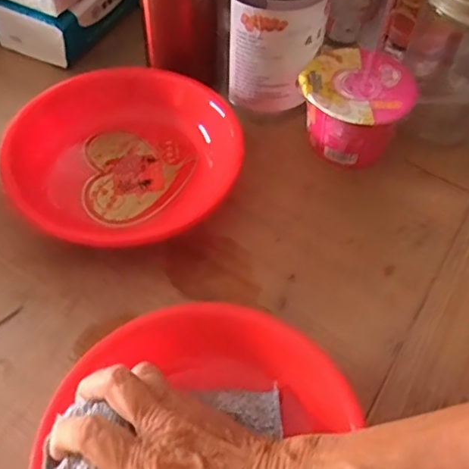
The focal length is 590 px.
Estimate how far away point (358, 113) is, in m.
0.493
